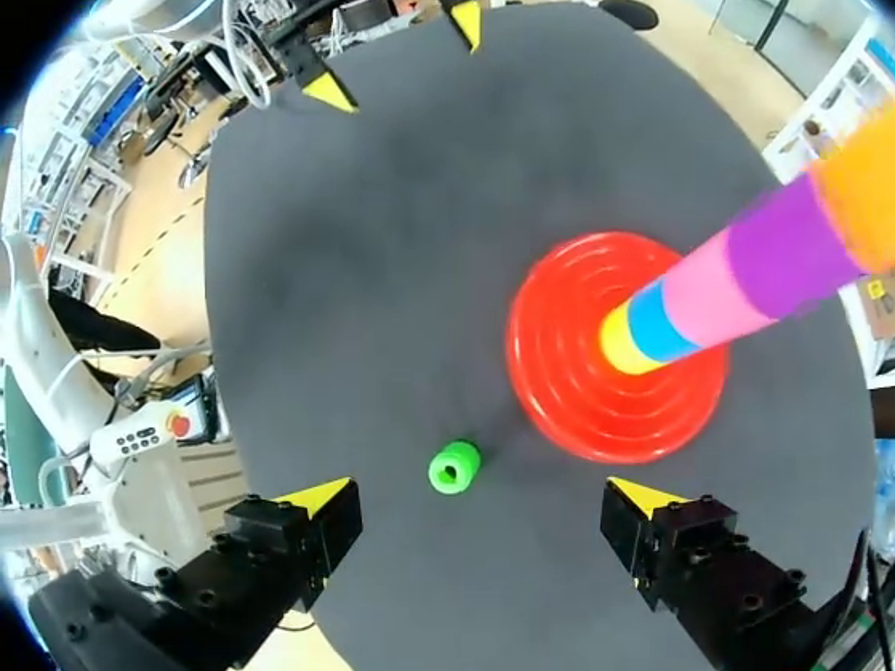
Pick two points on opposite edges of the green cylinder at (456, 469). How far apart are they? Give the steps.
Physical span ≈ 2.6 cm
Edge pixels: (439, 451), (471, 484)
Apparent span = sqrt((471 - 439)^2 + (484 - 451)^2) = 46 px
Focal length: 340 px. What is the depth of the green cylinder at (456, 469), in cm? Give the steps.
Depth = focal length * physical span / apparent span = 340 * 2.6 / 46 = 19.2 cm
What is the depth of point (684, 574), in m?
0.05
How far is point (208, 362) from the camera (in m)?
0.70
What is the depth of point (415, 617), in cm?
21.8
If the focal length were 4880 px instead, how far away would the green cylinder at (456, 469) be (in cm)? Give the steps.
Depth = focal length * physical span / apparent span = 4880 * 2.6 / 46 = 275.8 cm
